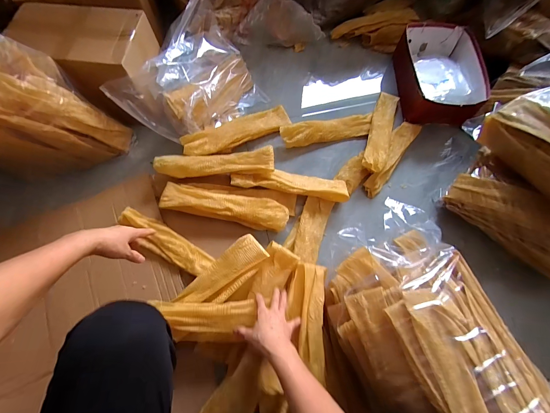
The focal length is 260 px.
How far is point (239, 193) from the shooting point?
0.756m

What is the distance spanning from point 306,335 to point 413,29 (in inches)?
39.56

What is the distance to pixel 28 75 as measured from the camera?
1.750ft

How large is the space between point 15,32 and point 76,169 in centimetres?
35.3

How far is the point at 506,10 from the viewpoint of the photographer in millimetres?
801

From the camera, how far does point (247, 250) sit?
2.079ft

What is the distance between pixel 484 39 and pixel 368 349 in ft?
3.324

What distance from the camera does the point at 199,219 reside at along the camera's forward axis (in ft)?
2.502

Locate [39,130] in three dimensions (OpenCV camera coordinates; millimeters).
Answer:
(-515, -166, 578)

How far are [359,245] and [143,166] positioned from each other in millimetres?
688

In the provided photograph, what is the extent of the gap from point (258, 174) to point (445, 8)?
92.7 centimetres

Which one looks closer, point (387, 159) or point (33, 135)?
point (33, 135)

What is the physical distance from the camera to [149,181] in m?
0.772

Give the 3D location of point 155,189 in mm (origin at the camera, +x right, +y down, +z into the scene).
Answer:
(-342, -49, 759)

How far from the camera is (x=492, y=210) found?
65.2 centimetres

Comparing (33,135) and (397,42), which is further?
(397,42)

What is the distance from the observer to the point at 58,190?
0.787m

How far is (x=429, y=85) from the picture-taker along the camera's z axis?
2.793ft

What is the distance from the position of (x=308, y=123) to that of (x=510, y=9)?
694 mm

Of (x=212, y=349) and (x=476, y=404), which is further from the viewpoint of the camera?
(x=212, y=349)

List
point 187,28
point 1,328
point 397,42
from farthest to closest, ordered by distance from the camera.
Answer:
point 397,42
point 187,28
point 1,328

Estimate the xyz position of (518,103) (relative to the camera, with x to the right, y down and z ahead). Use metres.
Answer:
(0.594, -0.252, 0.647)

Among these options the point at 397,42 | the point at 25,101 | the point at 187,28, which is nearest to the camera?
the point at 25,101
